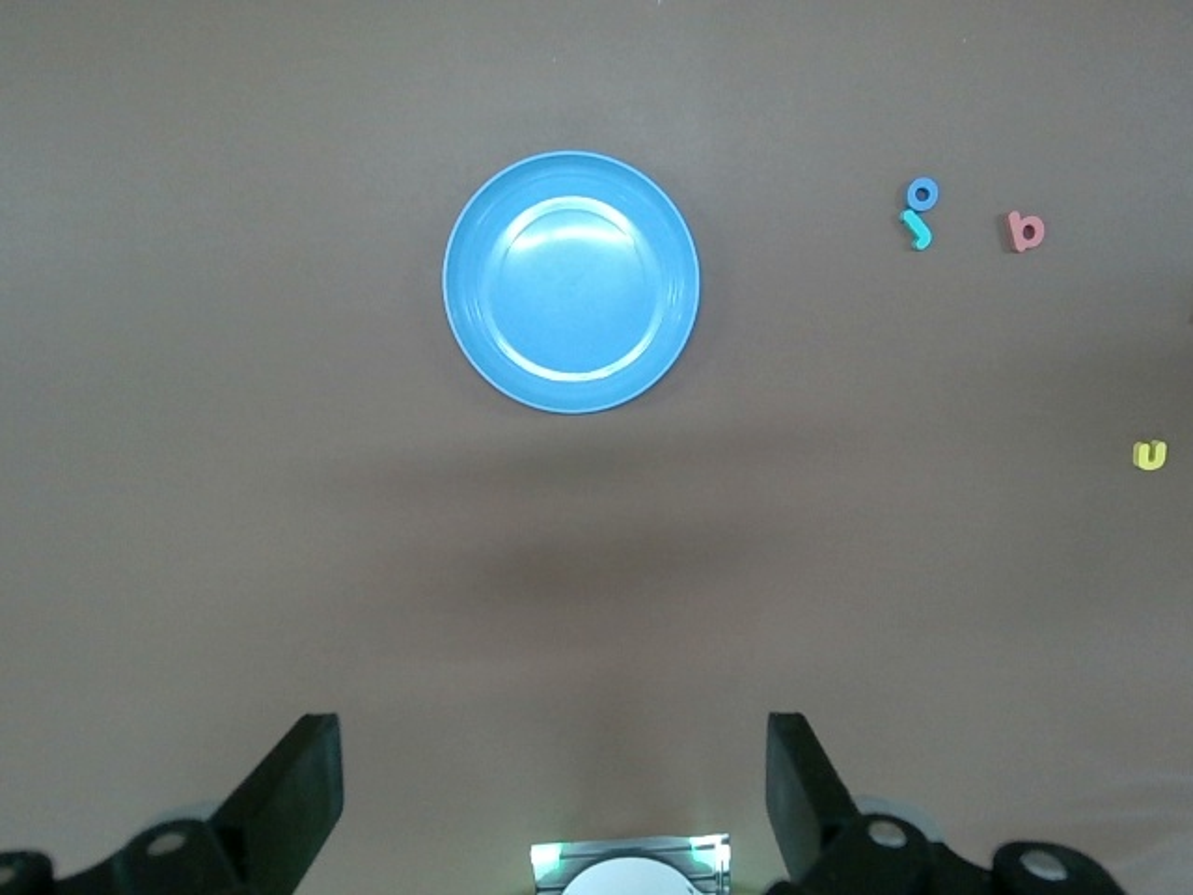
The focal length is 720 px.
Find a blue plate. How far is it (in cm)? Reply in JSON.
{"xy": [569, 265], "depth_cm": 57.0}
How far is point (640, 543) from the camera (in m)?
0.628
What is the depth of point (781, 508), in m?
0.623
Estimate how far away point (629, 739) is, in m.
0.672
